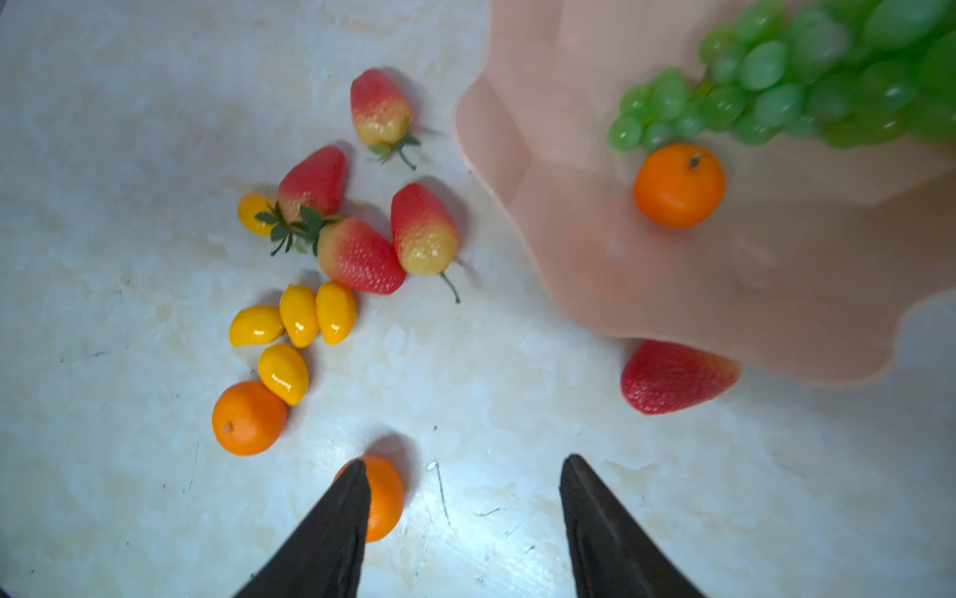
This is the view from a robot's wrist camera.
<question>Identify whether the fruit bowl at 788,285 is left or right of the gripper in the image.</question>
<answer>right</answer>
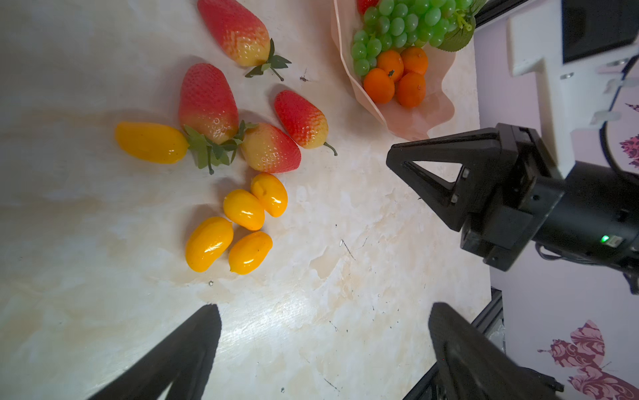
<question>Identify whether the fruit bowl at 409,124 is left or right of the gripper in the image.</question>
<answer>right</answer>
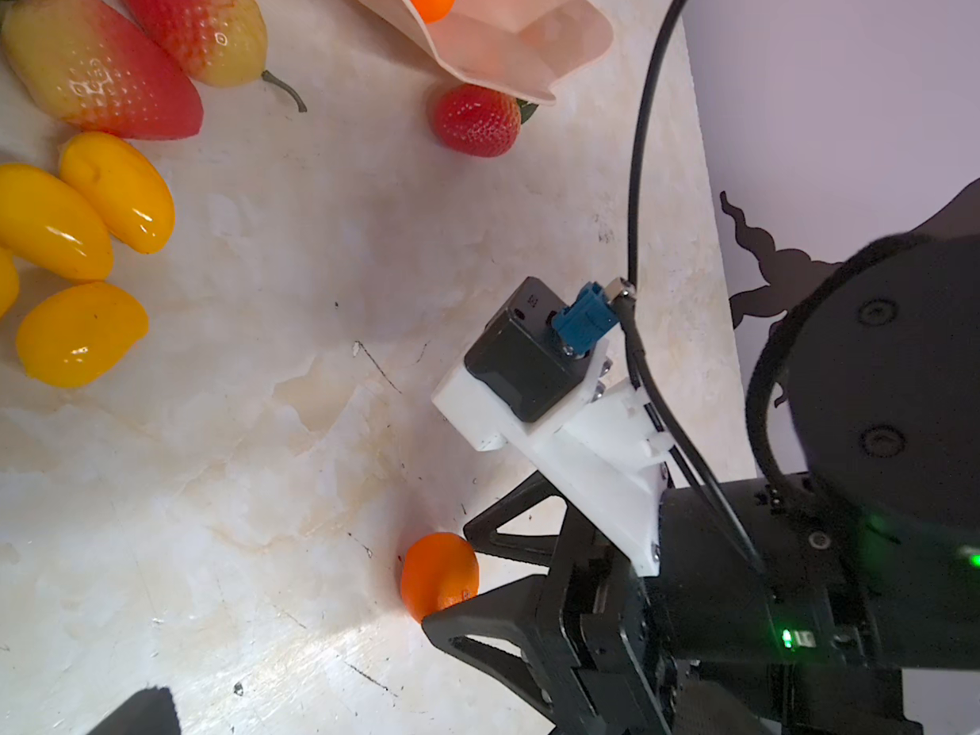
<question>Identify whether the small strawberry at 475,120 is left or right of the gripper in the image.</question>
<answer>right</answer>
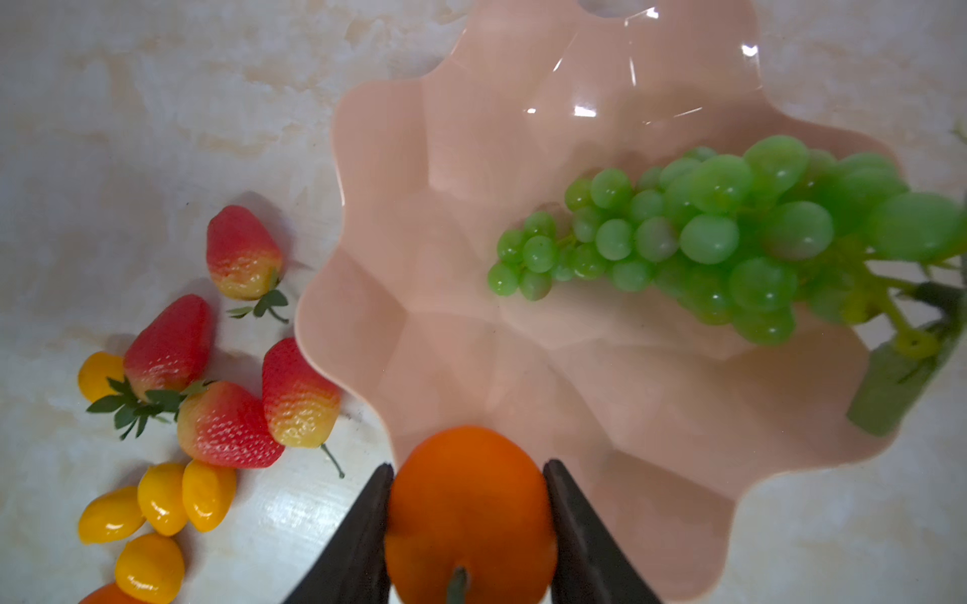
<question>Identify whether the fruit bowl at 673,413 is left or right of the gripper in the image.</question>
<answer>right</answer>
